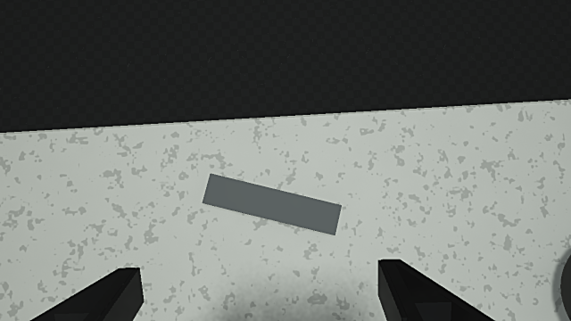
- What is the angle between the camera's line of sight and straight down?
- 9 degrees.
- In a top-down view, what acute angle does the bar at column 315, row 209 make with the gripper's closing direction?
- 15 degrees.
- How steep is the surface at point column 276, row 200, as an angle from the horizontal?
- 0 degrees.
